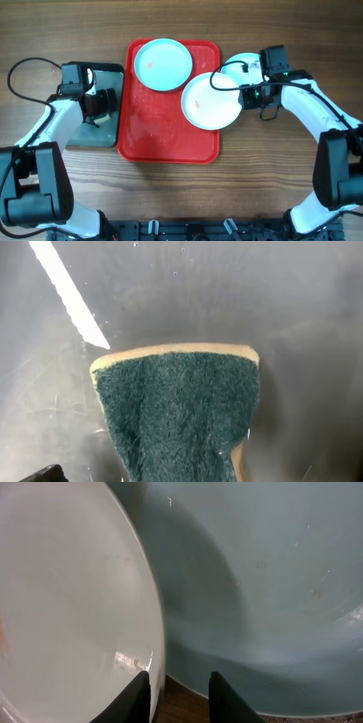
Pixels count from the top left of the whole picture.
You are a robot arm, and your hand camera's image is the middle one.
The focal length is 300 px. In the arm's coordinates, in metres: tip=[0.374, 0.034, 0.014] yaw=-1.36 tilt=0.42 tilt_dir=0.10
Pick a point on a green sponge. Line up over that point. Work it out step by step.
Green sponge: at (179, 438)
Spot straight below the gripper: (213, 480)
Error right in the picture ≈ -0.011 m
Error up in the picture ≈ 0.015 m
Picture right, in the arm's axes = (cos(yaw), sin(yaw)) = (cos(-1.36), sin(-1.36)) = (0.209, -0.978)
Picture up, in the arm's axes = (-sin(yaw), cos(yaw)) = (0.978, 0.209)
Move = error right × picture right + error up × picture up = -0.011 × (0.209, -0.978) + 0.015 × (0.978, 0.209) = (0.012, 0.014) m
Target = tip + move = (0.374, 0.034) + (0.012, 0.014) = (0.386, 0.048) m
Length of the move = √(0.012² + 0.014²) = 0.018 m
Lined up before the move (within 0.02 m)? 0.018 < 0.02, so yes
